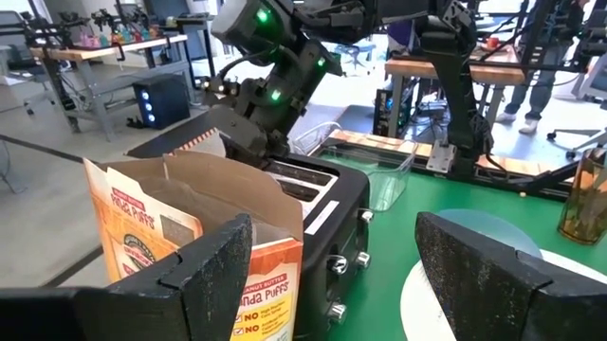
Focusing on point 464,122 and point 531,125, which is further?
point 531,125

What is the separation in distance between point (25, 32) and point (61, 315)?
12.983 feet

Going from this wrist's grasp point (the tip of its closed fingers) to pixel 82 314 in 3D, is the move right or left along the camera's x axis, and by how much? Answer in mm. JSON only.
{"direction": "left", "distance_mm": 37}

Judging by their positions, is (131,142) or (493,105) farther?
(131,142)

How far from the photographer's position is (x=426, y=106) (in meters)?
2.887

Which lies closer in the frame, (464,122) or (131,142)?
(464,122)

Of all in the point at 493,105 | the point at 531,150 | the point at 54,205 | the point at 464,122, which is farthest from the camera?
the point at 531,150

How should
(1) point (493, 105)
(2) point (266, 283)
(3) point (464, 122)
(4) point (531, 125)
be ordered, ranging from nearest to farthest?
1. (2) point (266, 283)
2. (3) point (464, 122)
3. (1) point (493, 105)
4. (4) point (531, 125)

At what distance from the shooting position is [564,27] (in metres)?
1.773

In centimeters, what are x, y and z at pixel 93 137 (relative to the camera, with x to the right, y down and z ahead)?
(-224.1, -37.7, 319.6)

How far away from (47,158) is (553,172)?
12.019 ft

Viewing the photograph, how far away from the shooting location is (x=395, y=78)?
7.124ft

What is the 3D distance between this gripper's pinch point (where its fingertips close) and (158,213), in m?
0.135

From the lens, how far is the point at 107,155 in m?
2.836

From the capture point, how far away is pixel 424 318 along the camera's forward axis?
1.460 feet

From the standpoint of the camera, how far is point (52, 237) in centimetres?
188.9

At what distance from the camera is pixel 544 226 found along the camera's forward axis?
607 millimetres

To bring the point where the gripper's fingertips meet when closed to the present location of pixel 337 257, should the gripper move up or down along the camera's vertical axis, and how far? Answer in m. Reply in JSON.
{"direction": "down", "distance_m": 0.083}

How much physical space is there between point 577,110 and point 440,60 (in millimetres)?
3621

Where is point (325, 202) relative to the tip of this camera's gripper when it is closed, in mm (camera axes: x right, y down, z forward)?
(16, 20, 309)

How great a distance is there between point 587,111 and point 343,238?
3.902m

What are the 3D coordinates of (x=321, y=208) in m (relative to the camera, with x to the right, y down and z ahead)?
(0.019, 0.046, 0.406)

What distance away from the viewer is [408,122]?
2749 millimetres

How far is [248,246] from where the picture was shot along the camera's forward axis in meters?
0.098

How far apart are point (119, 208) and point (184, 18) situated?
4007mm

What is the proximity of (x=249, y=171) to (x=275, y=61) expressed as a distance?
5.87 inches

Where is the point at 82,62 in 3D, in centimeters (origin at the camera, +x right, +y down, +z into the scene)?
(-210.9, -105.3, 286.2)
